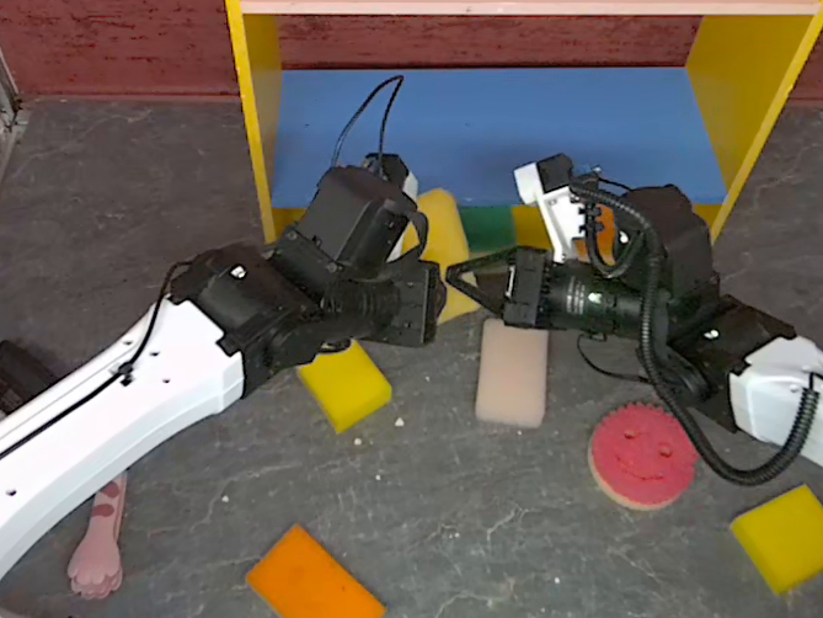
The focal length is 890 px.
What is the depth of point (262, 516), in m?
0.879
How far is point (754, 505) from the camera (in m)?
0.870
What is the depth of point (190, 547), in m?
0.856
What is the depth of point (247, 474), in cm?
90.0
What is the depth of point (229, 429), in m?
0.931
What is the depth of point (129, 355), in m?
0.497
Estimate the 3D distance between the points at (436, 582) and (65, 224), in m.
0.614
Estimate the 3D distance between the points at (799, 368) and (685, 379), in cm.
7.6
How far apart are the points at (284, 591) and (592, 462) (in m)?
0.326
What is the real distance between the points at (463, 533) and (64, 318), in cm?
50.5
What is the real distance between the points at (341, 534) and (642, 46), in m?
0.734
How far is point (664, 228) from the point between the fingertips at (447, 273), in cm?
22.1
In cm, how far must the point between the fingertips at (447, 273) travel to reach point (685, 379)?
23.7
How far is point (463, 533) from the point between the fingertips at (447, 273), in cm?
27.1
